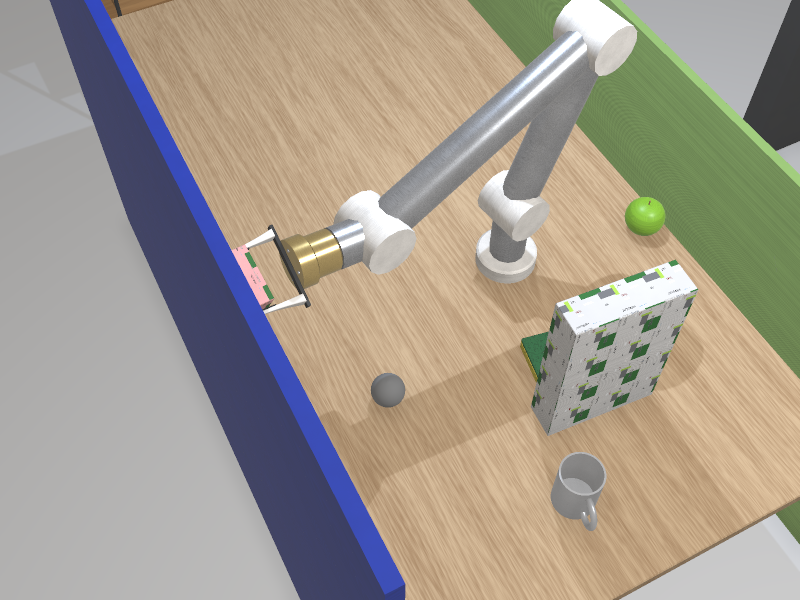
> depth of the box at 610,345
135 cm
> How far is the spot at 223,347 away from the mug at 580,480?
59 cm
> Work out how far the ball at 387,390 is from the camera's viewpoint.
151 cm
